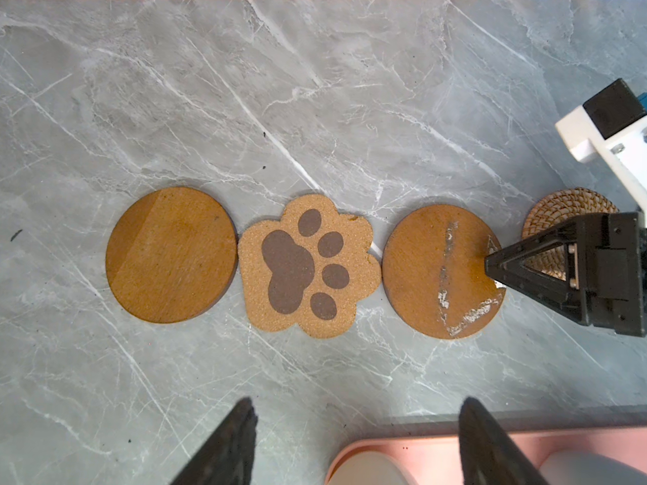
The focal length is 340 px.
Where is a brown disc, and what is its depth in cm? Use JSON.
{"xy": [171, 252], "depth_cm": 29.2}
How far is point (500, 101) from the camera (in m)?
0.342
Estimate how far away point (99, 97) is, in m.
0.330
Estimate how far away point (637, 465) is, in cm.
27.9
